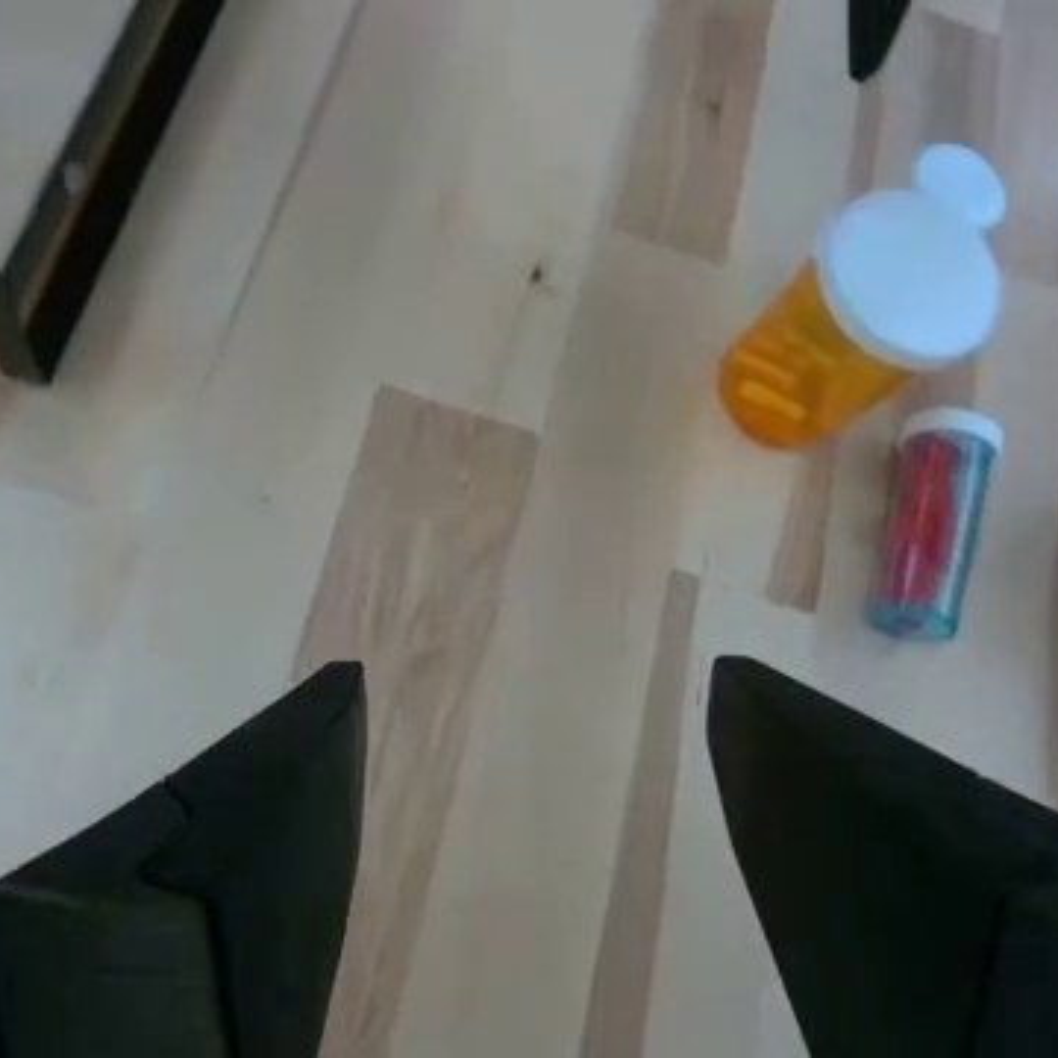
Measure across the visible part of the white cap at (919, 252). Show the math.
Real size ≈ 4.4 cm
Endpoints: (877, 192), (981, 341)
Size in the image = √((981 − 877)² + (341 − 192)²) = 182 px
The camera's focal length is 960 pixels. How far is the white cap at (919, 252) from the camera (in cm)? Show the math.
Depth = focal length × real size ÷ size in the image = 960 × 4.4 ÷ 182 = 23.2 cm
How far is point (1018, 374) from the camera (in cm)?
30.5
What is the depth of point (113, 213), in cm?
25.4
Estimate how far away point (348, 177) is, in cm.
27.7
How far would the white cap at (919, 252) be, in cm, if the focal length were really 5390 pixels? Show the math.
Depth = focal length × real size ÷ size in the image = 5390 × 4.4 ÷ 182 = 130.3 cm
